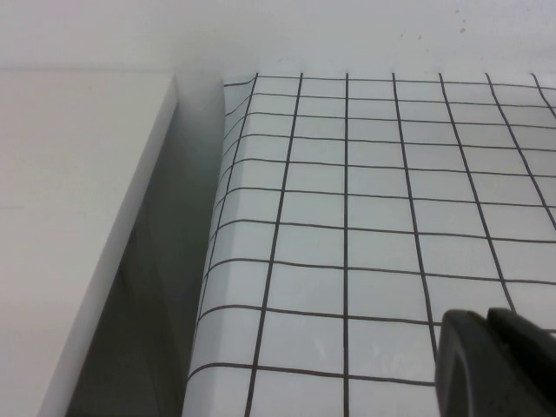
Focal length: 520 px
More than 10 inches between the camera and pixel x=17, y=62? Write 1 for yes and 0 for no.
1
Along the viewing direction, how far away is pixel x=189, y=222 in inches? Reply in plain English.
Somewhere near 27 inches.
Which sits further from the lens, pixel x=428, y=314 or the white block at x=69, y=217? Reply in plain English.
It's the white block at x=69, y=217.
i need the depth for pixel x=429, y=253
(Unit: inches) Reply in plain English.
It's 14 inches away.
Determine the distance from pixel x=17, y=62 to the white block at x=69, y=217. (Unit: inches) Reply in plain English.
Best guess: 11 inches.
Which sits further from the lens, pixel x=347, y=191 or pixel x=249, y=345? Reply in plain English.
Pixel x=347, y=191 is the more distant one.
